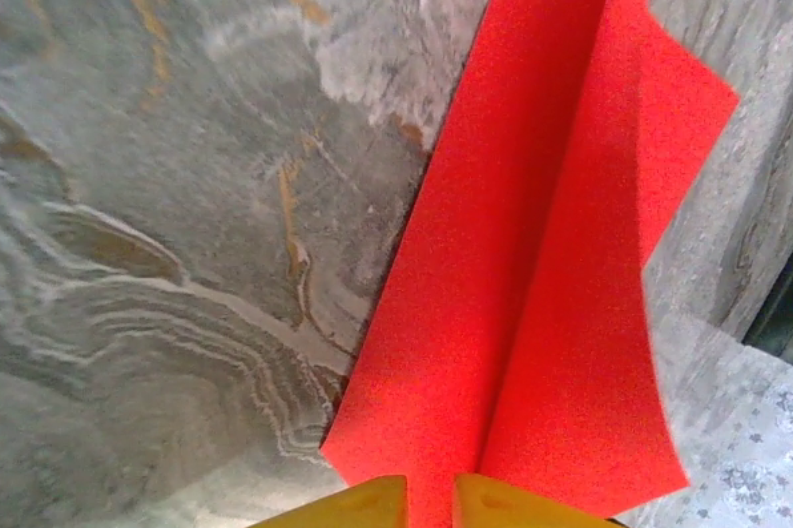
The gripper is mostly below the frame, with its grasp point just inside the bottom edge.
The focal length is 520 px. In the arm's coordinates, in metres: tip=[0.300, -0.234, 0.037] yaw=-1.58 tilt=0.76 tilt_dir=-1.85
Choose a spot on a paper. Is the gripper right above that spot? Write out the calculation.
Paper: pixel (547, 279)
Going straight down, the gripper lands at: (358, 435)
Offset right in the picture ≈ 0.046 m
Offset up in the picture ≈ 0.021 m
Picture right, in the arm's axes = (cos(yaw), sin(yaw)) = (cos(-1.58), sin(-1.58)) = (-0.009, -1.000)
Picture up, in the arm's axes = (-sin(yaw), cos(yaw)) = (1.000, -0.009)
Move = offset right · picture right + offset up · picture up = 0.046 · (-0.009, -1.000) + 0.021 · (1.000, -0.009) = (0.021, -0.046) m
New position = tip + move = (0.300, -0.234) + (0.021, -0.046) = (0.321, -0.280) m
Distance to move = √(0.021² + (-0.046)²) = 0.051 m
Lined up (within 0.02 m)? 0.051 ≥ 0.02, so no
